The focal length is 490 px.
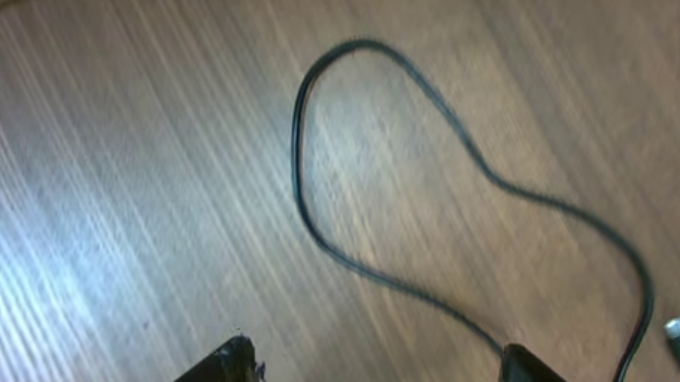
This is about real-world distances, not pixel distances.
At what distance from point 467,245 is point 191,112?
143 millimetres

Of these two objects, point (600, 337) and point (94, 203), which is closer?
point (600, 337)

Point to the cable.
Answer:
(467,143)

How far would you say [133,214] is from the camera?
232 mm

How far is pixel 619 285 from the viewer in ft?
0.701

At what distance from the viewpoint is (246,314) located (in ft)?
0.738

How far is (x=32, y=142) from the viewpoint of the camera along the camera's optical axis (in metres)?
0.238

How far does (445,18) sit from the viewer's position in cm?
22.9

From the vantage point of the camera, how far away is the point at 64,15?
242 mm

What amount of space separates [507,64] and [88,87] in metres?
0.199

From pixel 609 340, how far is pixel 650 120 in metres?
0.107

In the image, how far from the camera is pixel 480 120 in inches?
8.83

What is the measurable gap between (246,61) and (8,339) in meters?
0.166

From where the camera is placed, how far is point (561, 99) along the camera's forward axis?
0.222 metres

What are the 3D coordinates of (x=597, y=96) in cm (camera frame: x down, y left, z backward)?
(-4.6, -12.3, -22.1)

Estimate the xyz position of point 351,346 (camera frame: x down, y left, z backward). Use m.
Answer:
(0.071, -0.006, -0.220)
